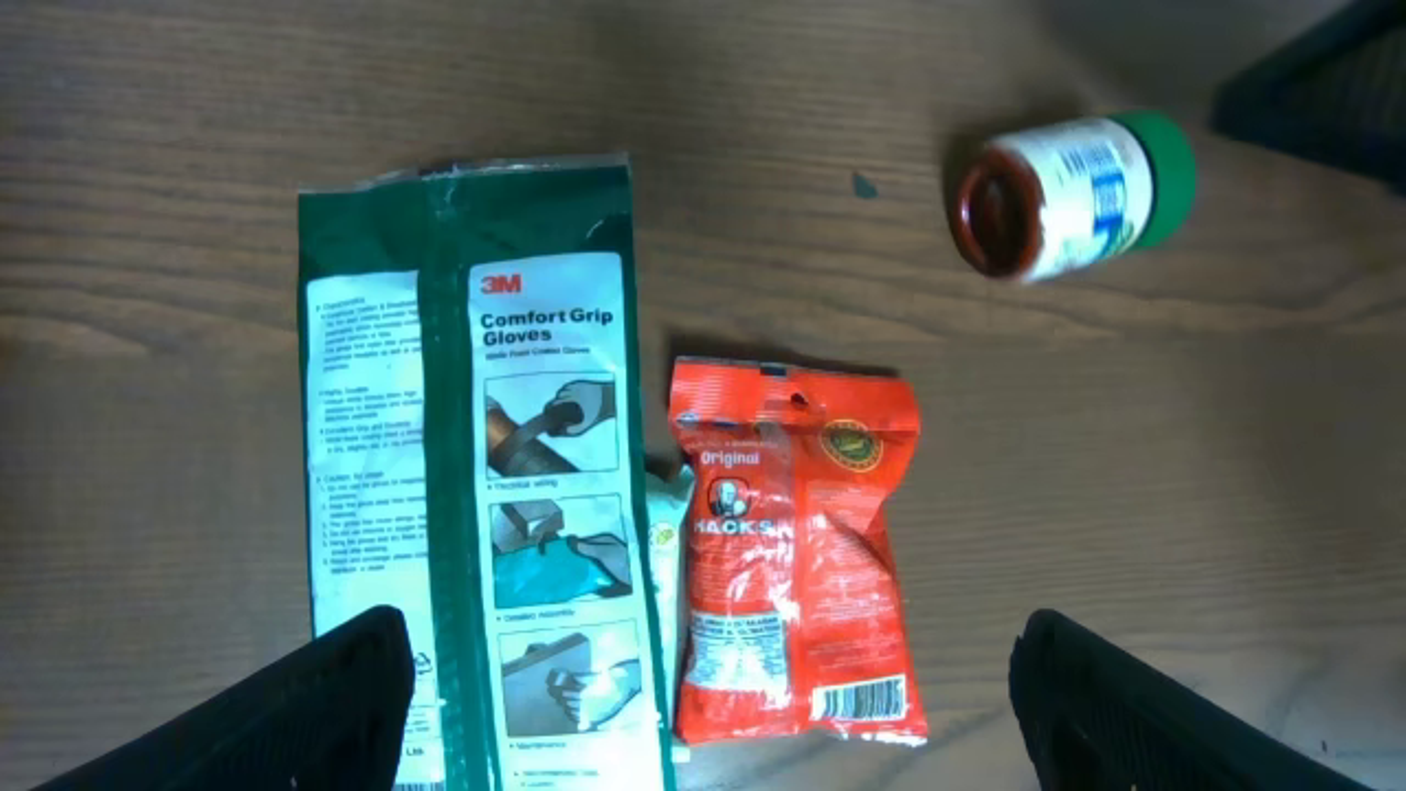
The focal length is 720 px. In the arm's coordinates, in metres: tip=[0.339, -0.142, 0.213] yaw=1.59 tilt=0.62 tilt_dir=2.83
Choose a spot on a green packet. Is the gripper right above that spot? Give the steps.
Green packet: at (466, 262)
Where the gripper would land: (597, 543)
Offset right in the image ≈ -0.054 m
Offset up in the image ≈ 0.108 m
Image right, in the arm's axes = (cos(yaw), sin(yaw)) = (cos(1.59), sin(1.59)) = (-0.019, 1.000)
Image up, in the arm's axes = (-sin(yaw), cos(yaw)) = (-1.000, -0.019)
Move = offset right · image right + offset up · image up = -0.054 · (-0.019, 1.000) + 0.108 · (-1.000, -0.019) = (-0.107, -0.056) m
New position = tip + move = (0.339, -0.142) + (-0.107, -0.056) = (0.232, -0.198) m
Distance to move = √((-0.107)² + (-0.056)²) = 0.121 m
Lined up (within 0.02 m)? 0.121 ≥ 0.02, so no
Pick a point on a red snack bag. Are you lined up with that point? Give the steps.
Red snack bag: at (798, 438)
Where the gripper would land: (597, 543)
Offset right in the image ≈ 0.083 m
Offset up in the image ≈ 0.042 m
Image right, in the arm's axes = (cos(yaw), sin(yaw)) = (cos(1.59), sin(1.59)) = (-0.019, 1.000)
Image up, in the arm's axes = (-sin(yaw), cos(yaw)) = (-1.000, -0.019)
Move = offset right · image right + offset up · image up = 0.083 · (-0.019, 1.000) + 0.042 · (-1.000, -0.019) = (-0.044, 0.082) m
New position = tip + move = (0.339, -0.142) + (-0.044, 0.082) = (0.295, -0.060) m
Distance to move = √((-0.044)² + 0.082²) = 0.093 m
Lined up (within 0.02 m)? 0.093 ≥ 0.02, so no
